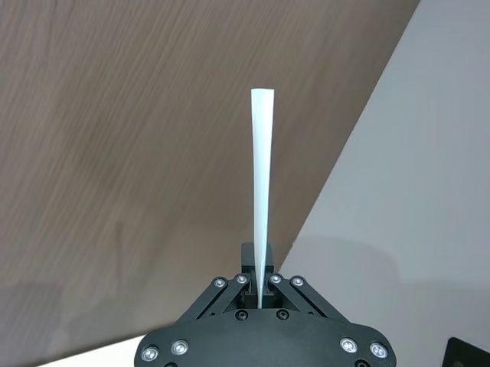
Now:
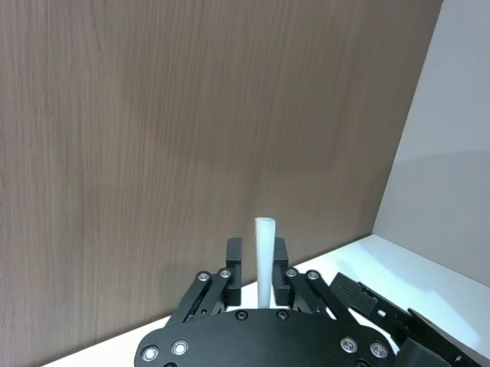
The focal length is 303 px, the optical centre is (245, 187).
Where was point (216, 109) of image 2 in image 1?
[153, 150]
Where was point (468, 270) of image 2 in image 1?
hidden
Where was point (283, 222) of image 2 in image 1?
[187, 276]
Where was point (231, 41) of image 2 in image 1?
[188, 91]
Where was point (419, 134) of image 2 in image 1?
[322, 215]
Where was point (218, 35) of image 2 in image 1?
[178, 82]
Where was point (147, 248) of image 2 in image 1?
[22, 285]
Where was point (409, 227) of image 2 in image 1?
hidden
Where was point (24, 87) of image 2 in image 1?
out of view
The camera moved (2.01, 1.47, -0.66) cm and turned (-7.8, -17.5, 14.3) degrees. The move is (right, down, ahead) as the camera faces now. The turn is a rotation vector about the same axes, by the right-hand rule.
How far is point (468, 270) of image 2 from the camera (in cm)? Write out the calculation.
In image 1: hidden, so can't triangulate
Depth ≈ 59.1 cm
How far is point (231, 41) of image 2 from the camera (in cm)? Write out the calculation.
In image 1: (188, 91)
Lens distortion: small
Without the rotation = (188, 91) rotated by (7.8, 17.5, -14.3) degrees = (252, 53)
Disparity in x = 252 − 231 = 21 px
Pixels from centre = 252 − 245 = 7 px
Depth = (focal length × move right − pixels from centre × move ahead) ÷ disparity = (303 × 2.01 − 7 × (-0.66)) ÷ 21 = (609.03 − (-4.62)) ÷ 21 = 613.65 ÷ 21 = 29.2 cm
